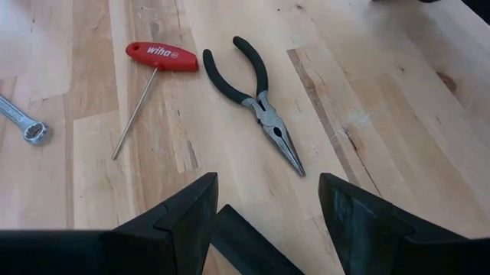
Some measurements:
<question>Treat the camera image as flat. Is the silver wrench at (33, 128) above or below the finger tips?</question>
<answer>Above.</answer>
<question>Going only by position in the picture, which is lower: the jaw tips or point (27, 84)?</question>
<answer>The jaw tips.</answer>
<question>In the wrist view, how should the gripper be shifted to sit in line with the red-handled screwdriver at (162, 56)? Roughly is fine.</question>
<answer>0.09 m left and 0.05 m up.</answer>
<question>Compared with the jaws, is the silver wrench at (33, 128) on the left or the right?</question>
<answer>Left.</answer>
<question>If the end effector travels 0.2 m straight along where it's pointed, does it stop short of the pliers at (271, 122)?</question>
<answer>No.</answer>
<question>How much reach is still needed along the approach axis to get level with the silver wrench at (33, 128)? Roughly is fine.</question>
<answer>0.12 m.</answer>
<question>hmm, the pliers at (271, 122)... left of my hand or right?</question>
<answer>Right.</answer>
